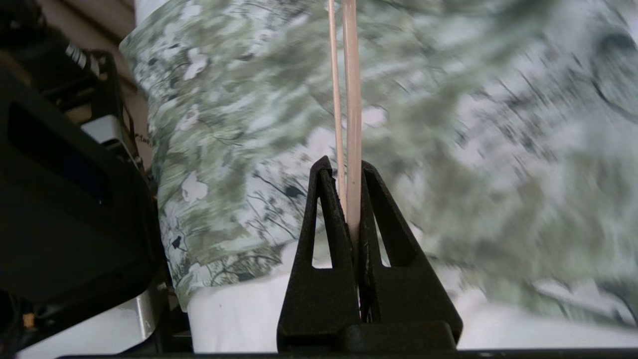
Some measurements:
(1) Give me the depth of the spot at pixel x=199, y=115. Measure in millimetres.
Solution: 394 mm.
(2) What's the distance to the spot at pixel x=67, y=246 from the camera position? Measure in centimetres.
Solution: 32.6 cm.
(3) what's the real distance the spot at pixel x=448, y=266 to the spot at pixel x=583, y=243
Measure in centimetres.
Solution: 7.8 cm.
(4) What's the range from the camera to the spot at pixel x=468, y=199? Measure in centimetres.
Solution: 22.8 cm.
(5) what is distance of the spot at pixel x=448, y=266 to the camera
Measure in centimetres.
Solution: 21.7 cm.
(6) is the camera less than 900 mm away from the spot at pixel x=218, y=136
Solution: Yes.
